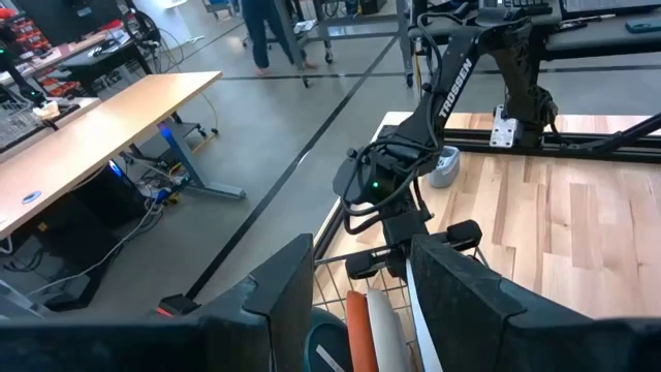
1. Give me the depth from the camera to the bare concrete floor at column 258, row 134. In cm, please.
295.8
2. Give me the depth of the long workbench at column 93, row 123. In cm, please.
185.8
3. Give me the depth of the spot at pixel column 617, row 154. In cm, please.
70.1
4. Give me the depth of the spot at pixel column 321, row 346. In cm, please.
38.8
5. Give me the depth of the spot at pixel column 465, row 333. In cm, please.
7.2
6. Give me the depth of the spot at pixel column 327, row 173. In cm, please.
233.3
